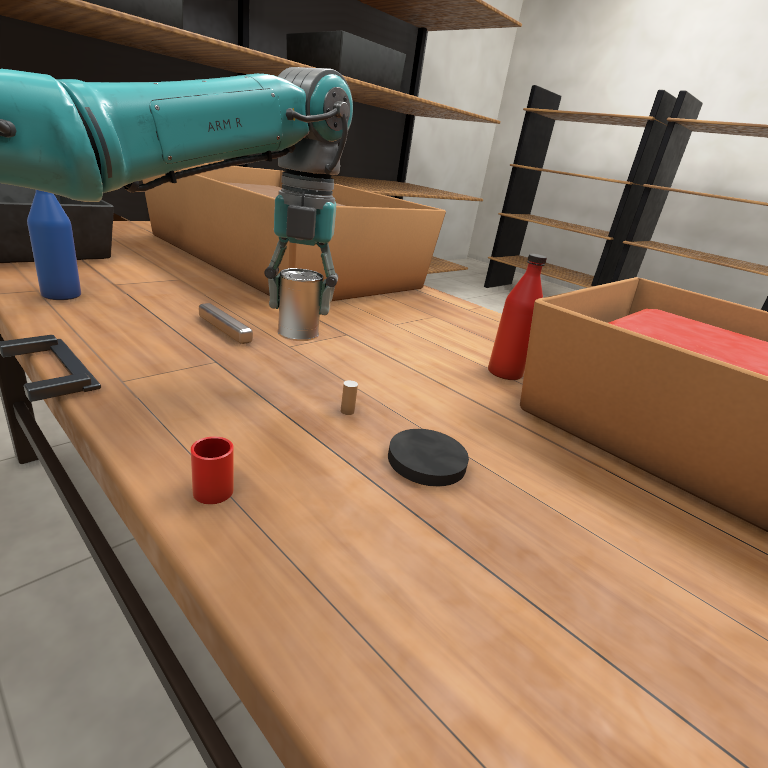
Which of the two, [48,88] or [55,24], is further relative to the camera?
[55,24]

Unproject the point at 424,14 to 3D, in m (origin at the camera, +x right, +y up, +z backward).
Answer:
(0.313, 2.852, -3.635)

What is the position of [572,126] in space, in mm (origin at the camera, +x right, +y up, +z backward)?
(2020, 2759, -5046)

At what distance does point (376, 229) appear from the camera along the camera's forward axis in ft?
3.647

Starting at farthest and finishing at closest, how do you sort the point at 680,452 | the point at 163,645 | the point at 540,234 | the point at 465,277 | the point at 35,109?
1. the point at 540,234
2. the point at 465,277
3. the point at 163,645
4. the point at 680,452
5. the point at 35,109

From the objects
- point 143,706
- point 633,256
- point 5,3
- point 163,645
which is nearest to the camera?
point 163,645

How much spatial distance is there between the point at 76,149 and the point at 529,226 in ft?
19.313

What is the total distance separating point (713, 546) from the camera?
526mm

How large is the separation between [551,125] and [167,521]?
5.113 metres

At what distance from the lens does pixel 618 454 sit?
0.661 metres

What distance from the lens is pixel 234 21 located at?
3060 mm

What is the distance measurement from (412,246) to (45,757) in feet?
4.381

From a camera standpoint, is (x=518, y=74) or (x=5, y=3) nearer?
(x=5, y=3)

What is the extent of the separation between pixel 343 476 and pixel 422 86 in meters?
4.981

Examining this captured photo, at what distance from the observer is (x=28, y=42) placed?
2.432 meters

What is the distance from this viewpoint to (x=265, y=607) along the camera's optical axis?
38.0 centimetres

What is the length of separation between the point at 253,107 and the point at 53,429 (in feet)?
5.913

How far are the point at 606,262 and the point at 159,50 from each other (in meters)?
3.562

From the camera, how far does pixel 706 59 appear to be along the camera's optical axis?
415.9cm

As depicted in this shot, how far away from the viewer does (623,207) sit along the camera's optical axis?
381.2 centimetres

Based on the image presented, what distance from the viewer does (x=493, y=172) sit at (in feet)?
18.999

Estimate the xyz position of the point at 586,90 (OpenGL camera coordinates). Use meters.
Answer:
(2.096, 3.038, -4.874)

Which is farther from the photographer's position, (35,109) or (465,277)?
(465,277)
